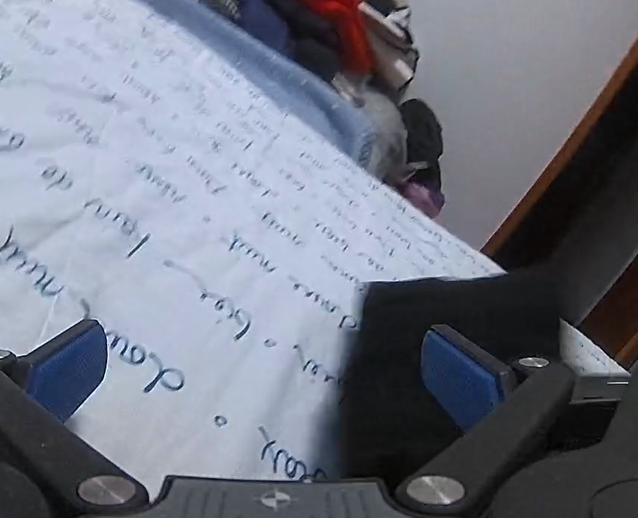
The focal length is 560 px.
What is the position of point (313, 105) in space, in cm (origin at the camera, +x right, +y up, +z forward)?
(-1.1, 33.3, 118.5)

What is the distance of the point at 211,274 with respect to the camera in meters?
0.28

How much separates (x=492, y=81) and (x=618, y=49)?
0.74 m

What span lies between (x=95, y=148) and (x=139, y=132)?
2.59 inches

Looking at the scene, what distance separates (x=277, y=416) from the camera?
0.22 meters

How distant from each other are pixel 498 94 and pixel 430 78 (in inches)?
13.69

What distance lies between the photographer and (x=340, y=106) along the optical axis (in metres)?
1.20

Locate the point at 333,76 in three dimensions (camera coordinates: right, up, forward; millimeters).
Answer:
(58, 674, 1995)

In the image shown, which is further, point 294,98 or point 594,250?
point 594,250

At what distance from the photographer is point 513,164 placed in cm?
261.2

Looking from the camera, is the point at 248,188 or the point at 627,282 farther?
the point at 627,282

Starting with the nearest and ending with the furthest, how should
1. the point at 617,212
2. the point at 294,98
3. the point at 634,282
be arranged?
the point at 294,98
the point at 634,282
the point at 617,212

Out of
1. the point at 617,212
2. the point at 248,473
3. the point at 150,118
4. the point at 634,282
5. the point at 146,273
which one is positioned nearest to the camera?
the point at 248,473

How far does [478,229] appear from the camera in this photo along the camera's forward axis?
2.71 meters

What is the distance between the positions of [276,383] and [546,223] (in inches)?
151.34

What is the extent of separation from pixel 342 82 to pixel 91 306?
2029 mm

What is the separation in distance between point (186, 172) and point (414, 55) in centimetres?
218.0

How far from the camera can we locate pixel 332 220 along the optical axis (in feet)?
1.62

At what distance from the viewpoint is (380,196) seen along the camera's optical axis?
0.69m

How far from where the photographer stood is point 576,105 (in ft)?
8.25

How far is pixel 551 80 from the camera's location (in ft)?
8.18

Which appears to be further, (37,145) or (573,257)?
(573,257)

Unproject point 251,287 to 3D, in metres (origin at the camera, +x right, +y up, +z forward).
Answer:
(-0.036, -0.015, 0.297)
